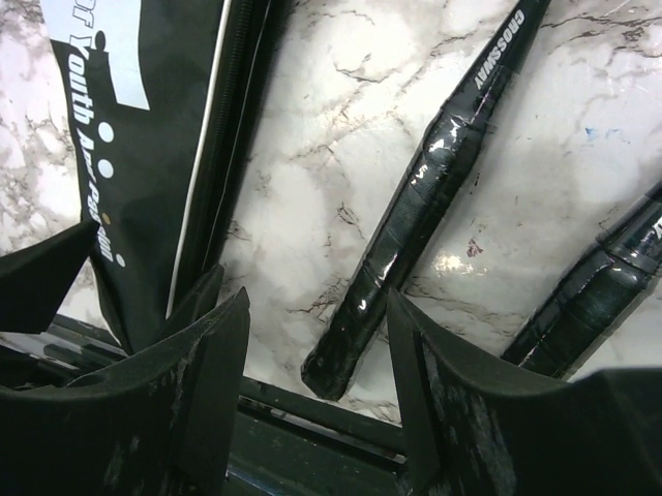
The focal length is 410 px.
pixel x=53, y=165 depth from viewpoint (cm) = 39.8
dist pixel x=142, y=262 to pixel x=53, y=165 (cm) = 20.2
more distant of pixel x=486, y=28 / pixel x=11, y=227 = pixel x=11, y=227
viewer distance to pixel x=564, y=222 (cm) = 16.2
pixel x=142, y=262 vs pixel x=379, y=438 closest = pixel x=379, y=438
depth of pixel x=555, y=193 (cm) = 16.2
